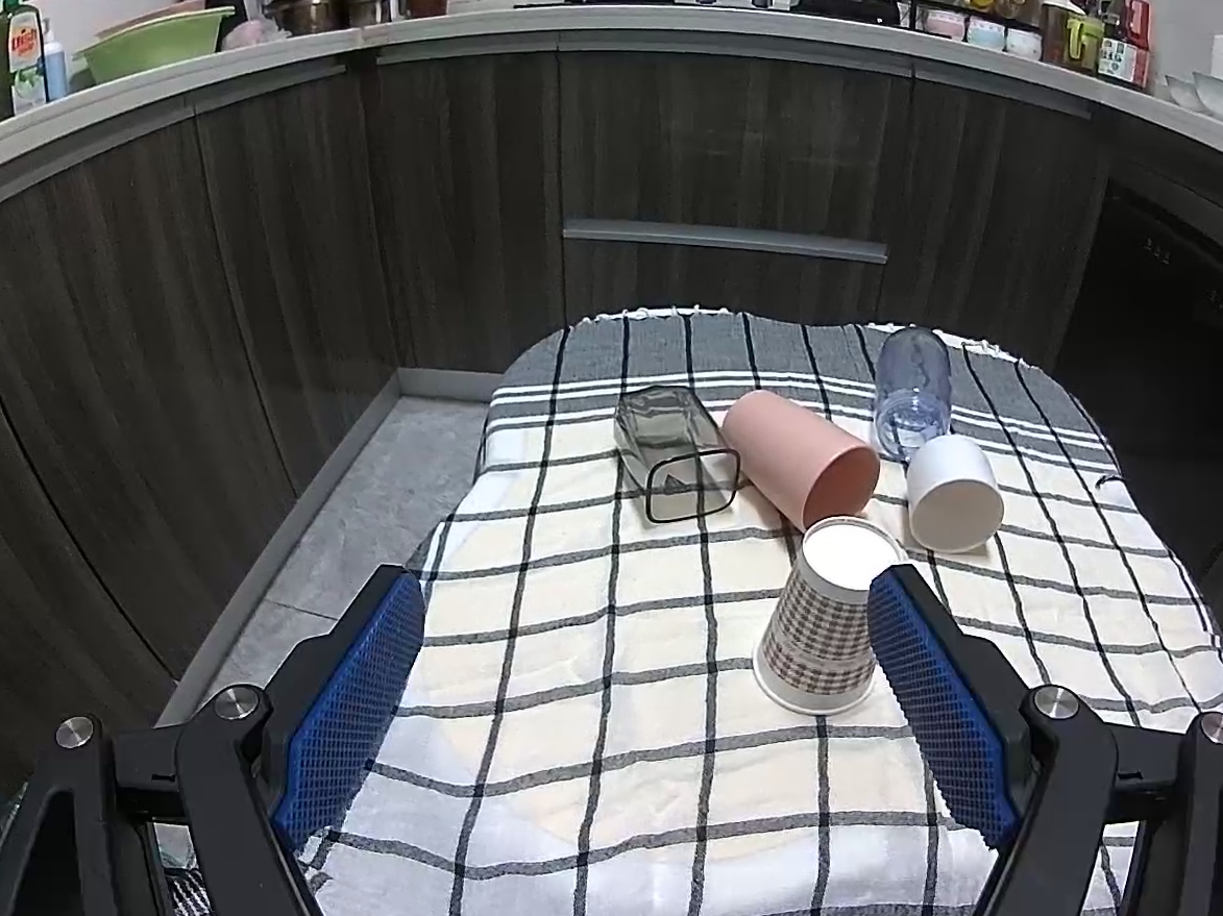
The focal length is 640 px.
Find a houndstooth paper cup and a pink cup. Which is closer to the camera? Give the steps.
Houndstooth paper cup: at (811, 665), depth: about 29.7 cm
Pink cup: at (817, 472), depth: about 38.9 cm
Comparison: 29.7 < 38.9
Closer: houndstooth paper cup
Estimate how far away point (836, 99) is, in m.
0.941
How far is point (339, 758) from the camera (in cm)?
6.9
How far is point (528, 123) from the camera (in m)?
1.028
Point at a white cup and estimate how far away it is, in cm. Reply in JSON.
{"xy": [956, 504], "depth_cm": 39.2}
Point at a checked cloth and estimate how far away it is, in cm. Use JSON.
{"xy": [591, 839], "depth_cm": 24.9}
